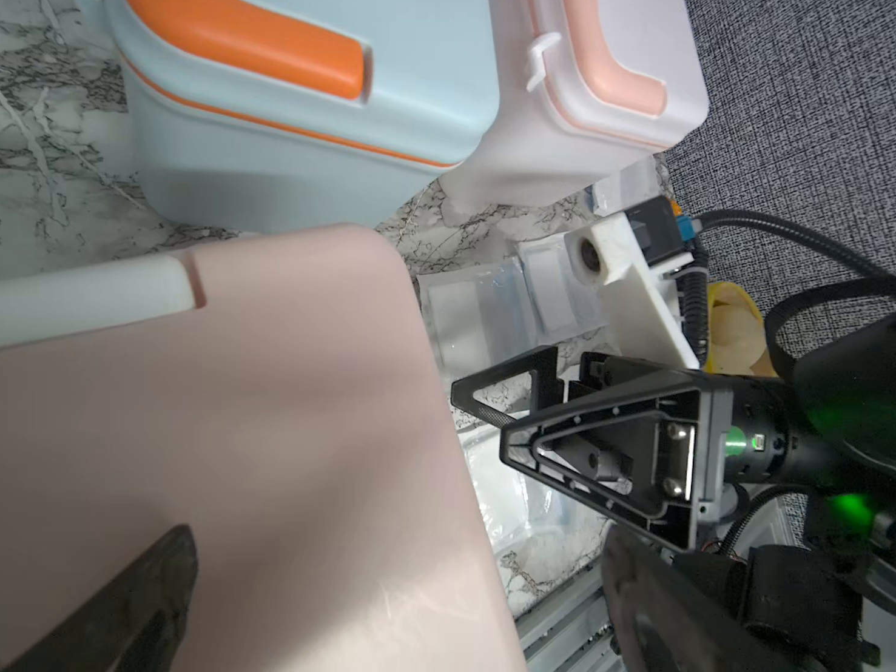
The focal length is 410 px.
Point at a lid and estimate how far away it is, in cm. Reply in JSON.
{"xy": [334, 41], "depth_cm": 14.3}
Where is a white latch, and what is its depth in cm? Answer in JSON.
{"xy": [536, 69], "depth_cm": 24.4}
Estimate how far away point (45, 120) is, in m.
0.23
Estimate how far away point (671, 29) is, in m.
0.28
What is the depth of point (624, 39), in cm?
24.7
